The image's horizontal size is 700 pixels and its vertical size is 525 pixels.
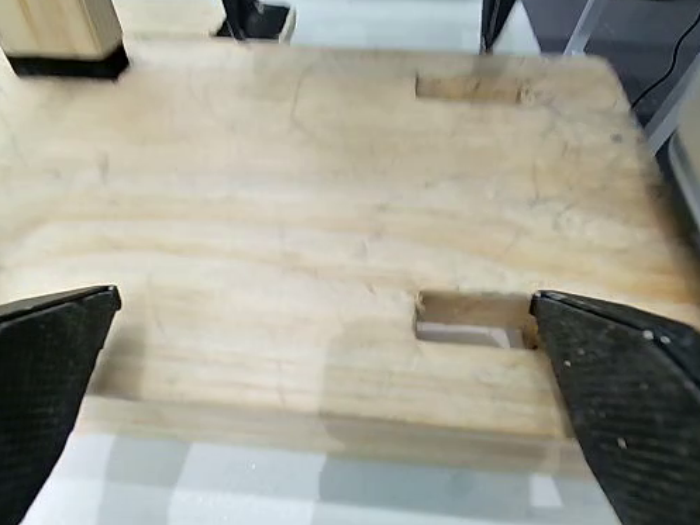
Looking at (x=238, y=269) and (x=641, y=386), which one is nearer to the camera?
(x=641, y=386)

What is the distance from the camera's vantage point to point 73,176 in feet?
0.418

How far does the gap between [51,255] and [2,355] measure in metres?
0.058

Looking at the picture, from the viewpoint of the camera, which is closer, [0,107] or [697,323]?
[697,323]

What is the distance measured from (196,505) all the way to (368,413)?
68mm

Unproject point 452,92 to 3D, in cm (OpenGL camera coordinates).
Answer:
(3.9, 6.5, -16.7)

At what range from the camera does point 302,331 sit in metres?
0.099

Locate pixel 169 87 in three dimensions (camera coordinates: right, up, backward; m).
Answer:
(-0.065, 0.063, -0.155)

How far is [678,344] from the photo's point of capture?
64mm

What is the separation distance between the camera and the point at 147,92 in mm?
153

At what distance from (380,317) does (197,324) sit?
4.3 cm

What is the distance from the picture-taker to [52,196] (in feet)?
0.402

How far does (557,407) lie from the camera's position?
8.4 cm

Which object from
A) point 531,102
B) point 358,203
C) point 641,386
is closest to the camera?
point 641,386

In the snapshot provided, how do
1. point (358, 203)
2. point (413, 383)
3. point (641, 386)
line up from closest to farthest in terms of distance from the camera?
1. point (641, 386)
2. point (413, 383)
3. point (358, 203)

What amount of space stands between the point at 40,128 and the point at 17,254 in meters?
0.054

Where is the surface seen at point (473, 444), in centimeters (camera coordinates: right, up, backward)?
(2.8, -4.2, -9.7)

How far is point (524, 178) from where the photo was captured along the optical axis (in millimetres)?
133

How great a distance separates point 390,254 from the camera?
11.2 centimetres

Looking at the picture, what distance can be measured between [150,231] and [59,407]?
53 mm

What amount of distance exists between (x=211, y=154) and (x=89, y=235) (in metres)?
0.043

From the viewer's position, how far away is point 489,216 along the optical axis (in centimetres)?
12.2

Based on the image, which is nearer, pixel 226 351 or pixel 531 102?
pixel 226 351
